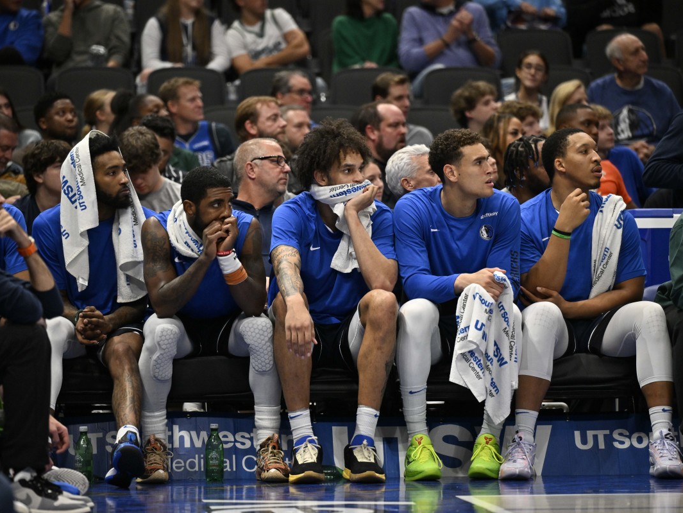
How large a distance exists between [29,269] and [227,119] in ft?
28.9

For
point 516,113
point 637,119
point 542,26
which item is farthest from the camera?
point 542,26

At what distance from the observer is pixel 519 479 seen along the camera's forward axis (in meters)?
9.49

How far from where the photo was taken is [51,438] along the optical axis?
850 cm

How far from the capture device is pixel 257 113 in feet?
47.4

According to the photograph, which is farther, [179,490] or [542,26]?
[542,26]

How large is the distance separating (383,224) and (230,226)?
988 mm

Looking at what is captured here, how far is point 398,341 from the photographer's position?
32.1ft

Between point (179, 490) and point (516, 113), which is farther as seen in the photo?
point (516, 113)

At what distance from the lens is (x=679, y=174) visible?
39.1ft

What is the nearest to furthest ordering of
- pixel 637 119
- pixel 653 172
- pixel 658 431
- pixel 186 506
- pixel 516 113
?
pixel 186 506 → pixel 658 431 → pixel 653 172 → pixel 516 113 → pixel 637 119

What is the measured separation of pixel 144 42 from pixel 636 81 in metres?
4.48

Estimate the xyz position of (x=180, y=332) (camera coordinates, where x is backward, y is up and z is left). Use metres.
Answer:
(-9.90, -0.35, 0.75)

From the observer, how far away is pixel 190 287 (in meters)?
9.73

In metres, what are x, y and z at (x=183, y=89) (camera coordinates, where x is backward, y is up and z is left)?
(-15.51, 1.22, 1.15)

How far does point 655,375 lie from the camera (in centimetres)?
983

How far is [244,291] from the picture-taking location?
983cm

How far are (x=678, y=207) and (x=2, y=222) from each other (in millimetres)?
5769

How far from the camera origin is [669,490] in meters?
8.63

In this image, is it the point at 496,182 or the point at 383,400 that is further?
the point at 496,182

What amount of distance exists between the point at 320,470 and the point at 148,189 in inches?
140

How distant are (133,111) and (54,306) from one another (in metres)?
6.53

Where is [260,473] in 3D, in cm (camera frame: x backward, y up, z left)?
(-964, -98, 37)
